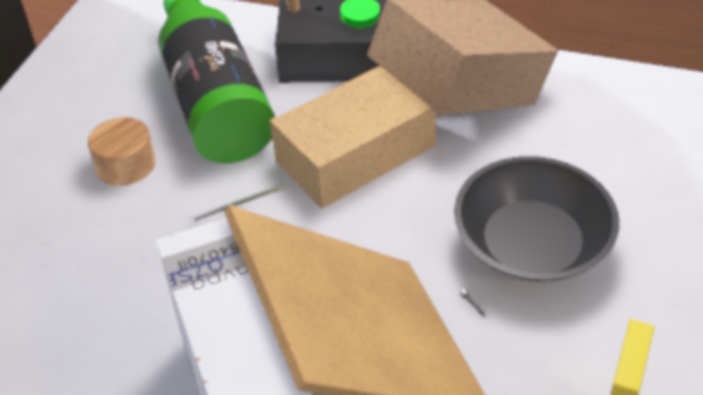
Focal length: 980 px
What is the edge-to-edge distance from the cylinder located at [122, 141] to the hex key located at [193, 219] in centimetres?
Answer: around 5.3 cm
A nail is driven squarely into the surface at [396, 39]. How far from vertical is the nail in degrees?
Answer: around 66°
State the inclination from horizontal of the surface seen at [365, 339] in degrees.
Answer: around 44°
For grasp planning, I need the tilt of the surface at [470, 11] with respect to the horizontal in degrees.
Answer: around 24°
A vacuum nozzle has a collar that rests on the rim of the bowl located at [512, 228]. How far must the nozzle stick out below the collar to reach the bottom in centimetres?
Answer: around 2.2 cm
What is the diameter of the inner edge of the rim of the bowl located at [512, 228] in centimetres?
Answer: around 9.6 cm
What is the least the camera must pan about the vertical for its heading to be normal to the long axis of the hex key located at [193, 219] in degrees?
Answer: around 26°
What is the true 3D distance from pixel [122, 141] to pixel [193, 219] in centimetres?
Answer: around 7.6 cm
